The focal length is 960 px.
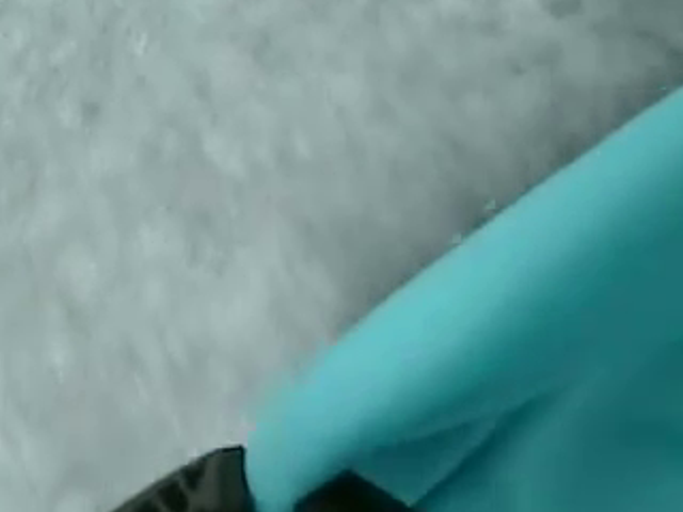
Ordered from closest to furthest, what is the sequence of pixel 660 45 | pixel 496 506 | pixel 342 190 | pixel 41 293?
1. pixel 496 506
2. pixel 660 45
3. pixel 342 190
4. pixel 41 293

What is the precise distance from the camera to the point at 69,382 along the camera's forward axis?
21.1 cm

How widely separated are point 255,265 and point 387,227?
30 mm

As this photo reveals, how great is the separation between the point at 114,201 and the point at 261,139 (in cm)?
3.9

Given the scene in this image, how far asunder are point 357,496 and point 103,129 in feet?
0.43

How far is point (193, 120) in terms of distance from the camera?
213mm

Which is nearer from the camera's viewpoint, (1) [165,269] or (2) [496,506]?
(2) [496,506]

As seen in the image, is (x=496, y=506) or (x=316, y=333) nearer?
(x=496, y=506)

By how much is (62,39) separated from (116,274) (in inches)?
2.49

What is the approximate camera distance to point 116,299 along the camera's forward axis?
21.1cm

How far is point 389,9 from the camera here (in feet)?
0.65

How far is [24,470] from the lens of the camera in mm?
211

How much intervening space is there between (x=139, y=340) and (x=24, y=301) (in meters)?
0.04

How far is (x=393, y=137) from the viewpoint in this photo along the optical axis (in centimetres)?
19.1

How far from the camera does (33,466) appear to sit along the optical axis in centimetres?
21.0

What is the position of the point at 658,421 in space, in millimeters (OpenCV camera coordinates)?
(47, 25, 143)

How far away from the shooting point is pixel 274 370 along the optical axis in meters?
0.19

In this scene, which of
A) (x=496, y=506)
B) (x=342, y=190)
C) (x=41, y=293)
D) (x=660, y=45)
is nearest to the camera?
(x=496, y=506)

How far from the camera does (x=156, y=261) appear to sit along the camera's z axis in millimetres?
209

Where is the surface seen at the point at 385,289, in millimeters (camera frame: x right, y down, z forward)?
(8, 6, 184)

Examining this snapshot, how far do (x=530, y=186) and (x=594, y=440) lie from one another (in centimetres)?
5.2

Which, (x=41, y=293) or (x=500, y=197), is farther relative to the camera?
(x=41, y=293)

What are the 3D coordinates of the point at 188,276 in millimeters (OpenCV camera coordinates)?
(-33, 4, 204)
